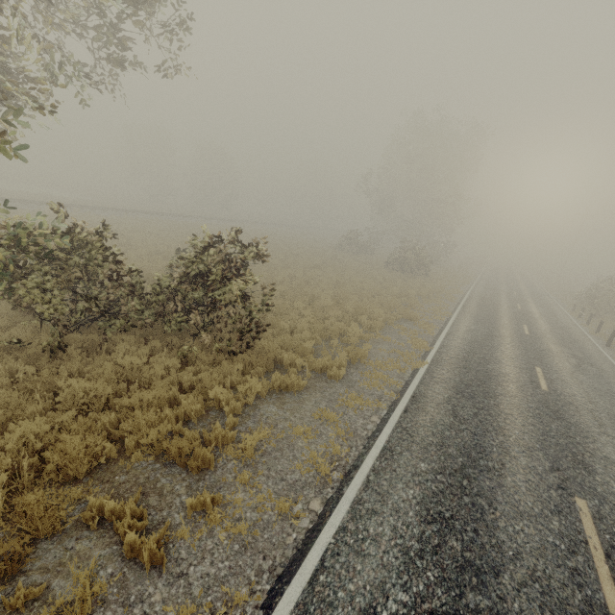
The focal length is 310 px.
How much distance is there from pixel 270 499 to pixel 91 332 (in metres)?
7.45

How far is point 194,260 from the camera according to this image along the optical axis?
793 cm

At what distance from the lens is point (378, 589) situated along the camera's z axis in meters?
3.93

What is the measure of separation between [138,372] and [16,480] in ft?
10.3

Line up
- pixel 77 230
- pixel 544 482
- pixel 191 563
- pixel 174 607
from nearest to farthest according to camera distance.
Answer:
pixel 174 607 < pixel 191 563 < pixel 544 482 < pixel 77 230

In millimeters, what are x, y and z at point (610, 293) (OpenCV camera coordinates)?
(24371, -1120, 24719)

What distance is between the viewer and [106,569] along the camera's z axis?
3820 mm

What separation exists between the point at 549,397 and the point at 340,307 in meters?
8.48

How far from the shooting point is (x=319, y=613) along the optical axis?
11.9 ft

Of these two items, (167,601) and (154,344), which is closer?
(167,601)

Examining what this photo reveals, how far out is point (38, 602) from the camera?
344 centimetres

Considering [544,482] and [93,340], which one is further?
[93,340]

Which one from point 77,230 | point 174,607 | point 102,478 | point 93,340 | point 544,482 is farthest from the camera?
point 93,340

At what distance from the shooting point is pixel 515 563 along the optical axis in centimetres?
450

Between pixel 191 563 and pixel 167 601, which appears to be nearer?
pixel 167 601

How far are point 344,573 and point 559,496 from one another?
4696 millimetres

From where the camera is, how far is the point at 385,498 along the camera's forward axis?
527cm

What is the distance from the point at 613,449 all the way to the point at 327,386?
23.9 ft

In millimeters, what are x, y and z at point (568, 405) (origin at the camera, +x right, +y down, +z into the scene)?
(8020, 3028, 9453)

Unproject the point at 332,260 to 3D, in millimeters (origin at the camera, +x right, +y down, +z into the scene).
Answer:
(2292, -4194, 27672)

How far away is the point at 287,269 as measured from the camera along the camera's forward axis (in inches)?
858
